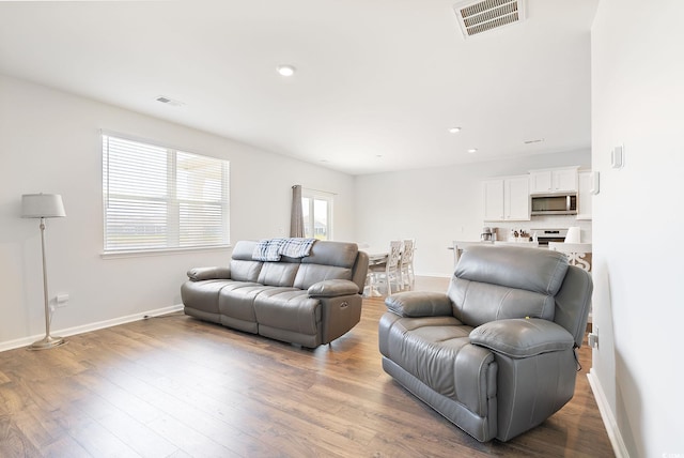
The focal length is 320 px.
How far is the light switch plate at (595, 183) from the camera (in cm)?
221.1
